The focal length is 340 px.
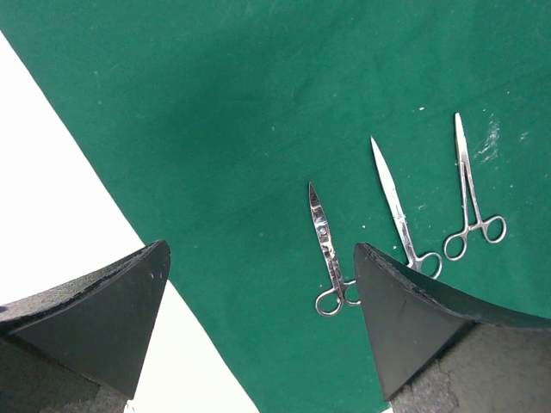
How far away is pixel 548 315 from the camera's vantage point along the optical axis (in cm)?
37.8

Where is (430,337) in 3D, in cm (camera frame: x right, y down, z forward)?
(3.6, 2.9, 7.7)

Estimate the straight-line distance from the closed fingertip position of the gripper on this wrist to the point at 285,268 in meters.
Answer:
0.15

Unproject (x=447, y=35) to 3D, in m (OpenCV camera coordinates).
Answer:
(0.131, -0.132, 0.253)

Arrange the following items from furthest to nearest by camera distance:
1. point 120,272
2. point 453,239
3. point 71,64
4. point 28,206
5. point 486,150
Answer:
point 453,239 > point 486,150 > point 28,206 > point 71,64 > point 120,272

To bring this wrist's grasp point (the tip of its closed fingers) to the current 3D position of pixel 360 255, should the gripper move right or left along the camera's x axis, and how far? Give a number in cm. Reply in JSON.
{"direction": "right", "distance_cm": 4.1}

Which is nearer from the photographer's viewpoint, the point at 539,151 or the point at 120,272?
the point at 120,272

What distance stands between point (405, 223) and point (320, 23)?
177 mm

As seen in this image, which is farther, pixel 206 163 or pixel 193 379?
pixel 193 379

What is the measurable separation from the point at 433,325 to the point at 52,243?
0.880 feet

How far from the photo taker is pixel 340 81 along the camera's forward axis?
0.820ft

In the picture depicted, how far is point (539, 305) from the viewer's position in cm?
37.0

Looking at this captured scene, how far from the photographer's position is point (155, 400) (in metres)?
0.32

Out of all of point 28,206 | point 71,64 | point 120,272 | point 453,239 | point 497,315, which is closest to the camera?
point 497,315

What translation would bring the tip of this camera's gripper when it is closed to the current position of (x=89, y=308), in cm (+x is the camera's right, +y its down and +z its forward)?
(-4.2, 0.8, -6.4)

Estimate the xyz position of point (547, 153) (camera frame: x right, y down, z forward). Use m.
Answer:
(0.250, -0.052, 0.305)

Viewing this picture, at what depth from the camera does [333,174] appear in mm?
273

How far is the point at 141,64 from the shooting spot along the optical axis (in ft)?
0.73

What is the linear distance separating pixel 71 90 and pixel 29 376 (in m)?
0.21

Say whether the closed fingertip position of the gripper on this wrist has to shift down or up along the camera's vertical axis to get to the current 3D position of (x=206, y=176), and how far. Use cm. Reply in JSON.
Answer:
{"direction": "up", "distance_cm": 4.2}

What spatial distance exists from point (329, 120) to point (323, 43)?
54 millimetres

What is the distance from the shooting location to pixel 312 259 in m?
0.30

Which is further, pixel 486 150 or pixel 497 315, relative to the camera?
pixel 486 150

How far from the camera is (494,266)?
13.32 inches

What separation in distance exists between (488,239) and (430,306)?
0.980ft

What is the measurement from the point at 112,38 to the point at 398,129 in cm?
21.6

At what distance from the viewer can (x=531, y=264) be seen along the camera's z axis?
34.7 cm
